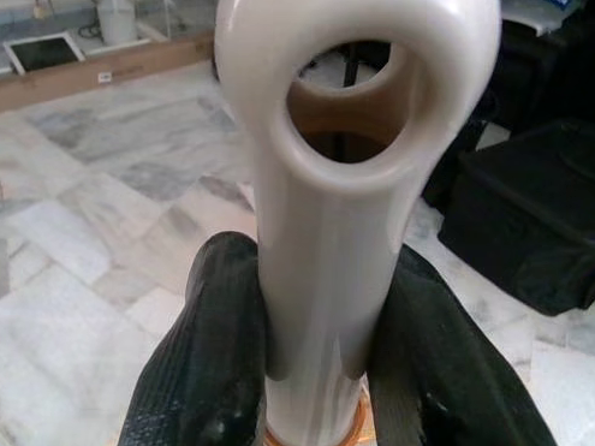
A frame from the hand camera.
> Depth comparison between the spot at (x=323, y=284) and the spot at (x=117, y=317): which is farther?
The spot at (x=117, y=317) is further away.
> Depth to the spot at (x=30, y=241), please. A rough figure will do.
44 inches from the camera.
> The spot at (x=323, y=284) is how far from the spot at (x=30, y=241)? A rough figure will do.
The distance is about 49 inches.
